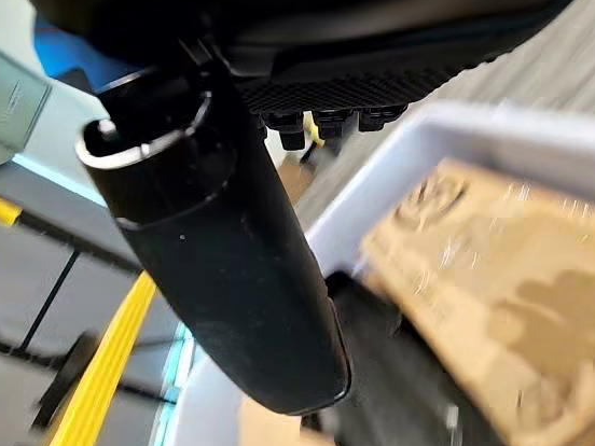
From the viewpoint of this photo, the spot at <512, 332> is 18.1 cm away.
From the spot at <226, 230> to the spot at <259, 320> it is 2.5 cm.
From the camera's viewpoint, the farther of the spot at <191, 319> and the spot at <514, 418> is the spot at <514, 418>.
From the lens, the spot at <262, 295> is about 7.0 cm away.
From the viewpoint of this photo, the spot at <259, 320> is 7.4 cm away.
